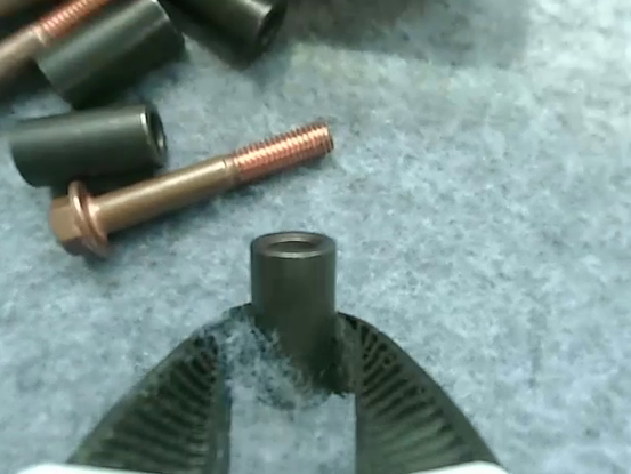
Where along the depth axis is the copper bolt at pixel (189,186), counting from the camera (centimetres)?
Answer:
13.4 centimetres
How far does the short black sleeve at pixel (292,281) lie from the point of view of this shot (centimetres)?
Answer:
10.2 centimetres
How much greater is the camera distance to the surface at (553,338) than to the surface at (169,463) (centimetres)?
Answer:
6.6 centimetres
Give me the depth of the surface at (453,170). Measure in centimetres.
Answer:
14.7 centimetres
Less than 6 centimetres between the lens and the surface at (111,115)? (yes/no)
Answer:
no
